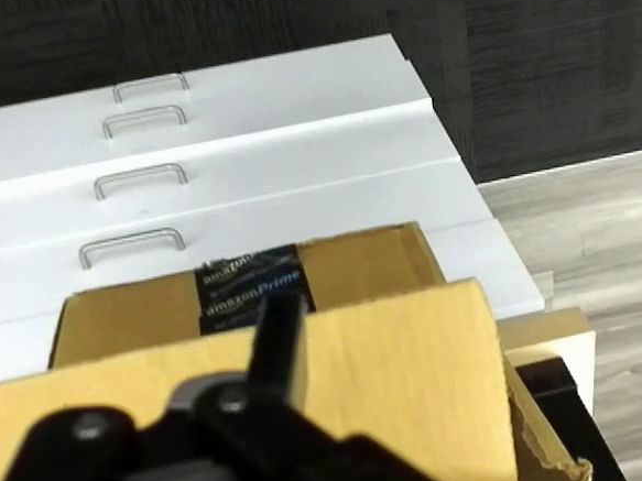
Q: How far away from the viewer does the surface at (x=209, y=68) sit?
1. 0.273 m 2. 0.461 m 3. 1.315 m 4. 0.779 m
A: 3. 1.315 m
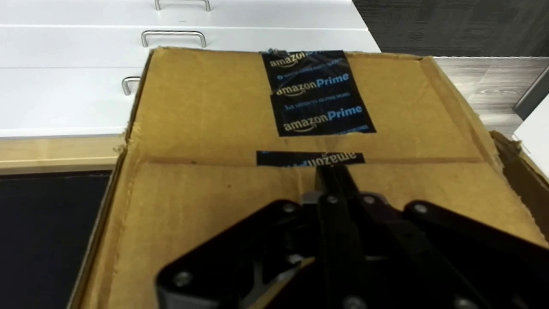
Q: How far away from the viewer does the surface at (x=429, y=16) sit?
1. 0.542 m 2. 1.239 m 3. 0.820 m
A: 2. 1.239 m
